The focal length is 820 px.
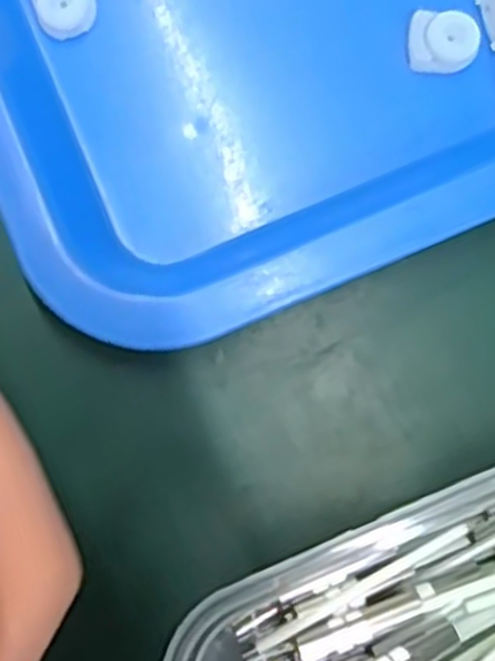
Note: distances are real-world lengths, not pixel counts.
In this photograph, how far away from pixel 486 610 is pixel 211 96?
139 millimetres

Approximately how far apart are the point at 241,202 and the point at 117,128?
3.9 cm

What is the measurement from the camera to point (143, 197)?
21.3 cm

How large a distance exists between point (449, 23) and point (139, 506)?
0.487 feet

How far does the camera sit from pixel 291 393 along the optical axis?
0.217 m

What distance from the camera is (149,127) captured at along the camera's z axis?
0.214 metres

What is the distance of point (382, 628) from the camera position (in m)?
0.191

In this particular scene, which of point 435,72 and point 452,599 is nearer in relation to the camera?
point 452,599

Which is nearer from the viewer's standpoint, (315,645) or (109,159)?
(315,645)

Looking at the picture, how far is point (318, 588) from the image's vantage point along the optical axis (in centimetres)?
19.5

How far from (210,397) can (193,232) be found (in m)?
0.043

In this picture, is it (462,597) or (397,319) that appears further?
(397,319)

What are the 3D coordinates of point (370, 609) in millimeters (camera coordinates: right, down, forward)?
(26, 59, 193)

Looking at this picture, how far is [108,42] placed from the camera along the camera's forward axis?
0.214m

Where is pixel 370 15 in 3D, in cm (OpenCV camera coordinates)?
(3.4, -8.7, 21.8)

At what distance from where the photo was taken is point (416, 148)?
215mm

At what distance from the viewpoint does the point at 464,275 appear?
220mm

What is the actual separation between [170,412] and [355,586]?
60 mm

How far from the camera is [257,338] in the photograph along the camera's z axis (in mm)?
216

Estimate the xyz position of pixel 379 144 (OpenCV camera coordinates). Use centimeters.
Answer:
(3.5, -5.0, 21.5)

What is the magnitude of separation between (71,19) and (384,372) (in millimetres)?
125
